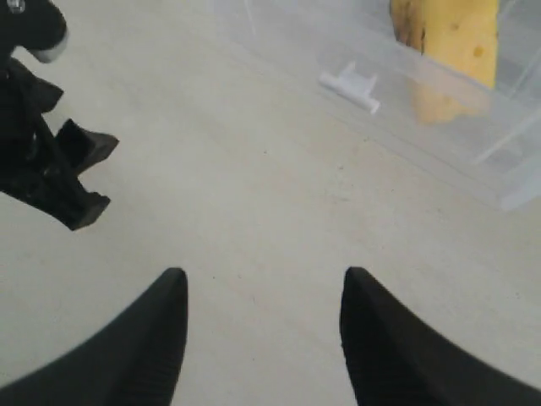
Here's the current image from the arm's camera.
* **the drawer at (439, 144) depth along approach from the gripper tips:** 0.26 metres
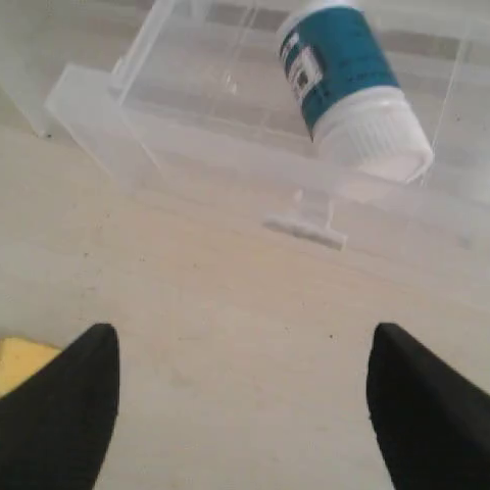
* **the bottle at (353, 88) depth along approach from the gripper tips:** 0.15 metres
